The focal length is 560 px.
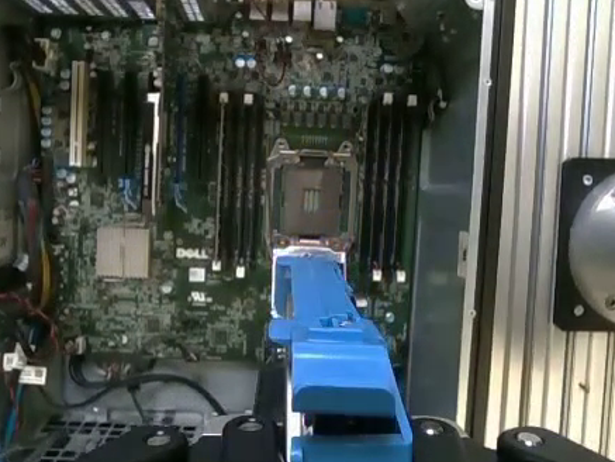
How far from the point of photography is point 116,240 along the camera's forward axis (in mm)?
472

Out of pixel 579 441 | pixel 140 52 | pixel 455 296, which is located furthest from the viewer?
pixel 579 441

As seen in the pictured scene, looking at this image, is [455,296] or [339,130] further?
[339,130]

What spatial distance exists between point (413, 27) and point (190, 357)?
0.343 m

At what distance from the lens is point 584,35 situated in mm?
516

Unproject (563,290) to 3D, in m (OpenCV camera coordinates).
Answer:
(0.241, 0.056, 0.538)

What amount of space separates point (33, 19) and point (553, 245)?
502 mm

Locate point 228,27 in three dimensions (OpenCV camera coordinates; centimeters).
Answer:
(-6.7, -17.3, 46.6)

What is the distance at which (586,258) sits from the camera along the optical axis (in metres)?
0.516

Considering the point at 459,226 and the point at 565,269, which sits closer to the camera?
the point at 459,226

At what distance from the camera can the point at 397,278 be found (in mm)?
490

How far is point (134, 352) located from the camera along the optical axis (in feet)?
1.599

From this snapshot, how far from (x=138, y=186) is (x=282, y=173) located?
0.124 metres

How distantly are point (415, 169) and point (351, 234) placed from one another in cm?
8.0

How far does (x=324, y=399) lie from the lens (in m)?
0.110

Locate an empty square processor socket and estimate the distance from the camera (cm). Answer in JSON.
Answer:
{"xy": [311, 185], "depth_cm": 48.4}

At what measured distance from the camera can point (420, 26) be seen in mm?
431

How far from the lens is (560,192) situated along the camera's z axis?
531 millimetres
